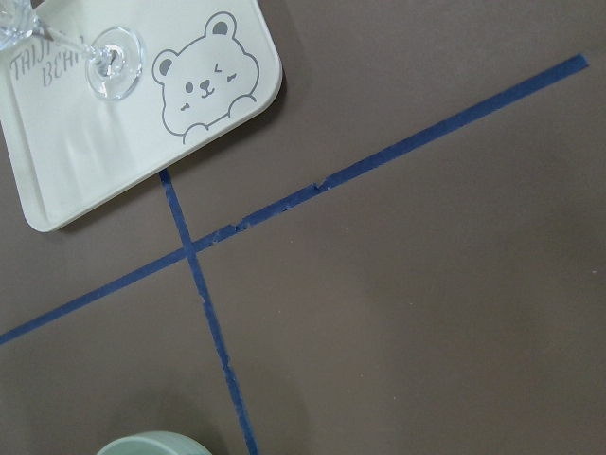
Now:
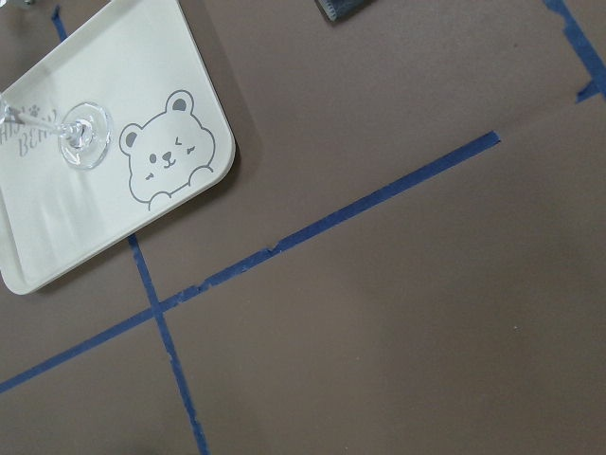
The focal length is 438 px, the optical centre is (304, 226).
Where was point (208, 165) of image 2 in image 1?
[251, 94]
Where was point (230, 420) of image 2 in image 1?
[266, 366]
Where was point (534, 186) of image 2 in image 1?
out of view
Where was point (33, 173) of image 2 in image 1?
[58, 105]
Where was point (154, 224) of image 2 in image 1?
[189, 158]
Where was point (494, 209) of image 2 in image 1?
[578, 142]
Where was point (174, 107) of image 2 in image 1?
[215, 31]
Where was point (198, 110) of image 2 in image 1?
[241, 34]
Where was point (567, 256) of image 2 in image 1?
out of view
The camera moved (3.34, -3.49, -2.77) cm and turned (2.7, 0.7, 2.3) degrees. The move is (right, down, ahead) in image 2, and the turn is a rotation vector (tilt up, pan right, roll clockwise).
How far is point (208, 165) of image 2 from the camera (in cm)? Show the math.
In image 1: (251, 94)
Lens distortion: small
Corrected for the turn = (251, 94) rotated by (-2.7, -0.7, -2.3) degrees = (241, 118)
Shift in y = 118 - 165 = -47 px
Pixels from centre = 118 - 226 = -108 px
Depth = (focal length × move down - pixels from centre × move ahead) / shift = (438 × (-3.49) - (-108) × (-2.77)) / (-47) = (-1528.62 - 299.16) / (-47) = -1827.78 / (-47) = 38.9 cm
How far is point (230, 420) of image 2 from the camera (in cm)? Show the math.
In image 1: (266, 366)
Lens distortion: small
Corrected for the turn = (266, 366) rotated by (-2.7, -0.7, -2.3) degrees = (266, 391)
Shift in x = 266 - 230 = 36 px
Pixels from centre = 266 - 304 = -38 px
Depth = (focal length × move right - pixels from centre × move ahead) / shift = (438 × 3.34 - (-38) × (-2.77)) / 36 = (1462.92 - 105.26) / 36 = 1357.66 / 36 = 37.7 cm
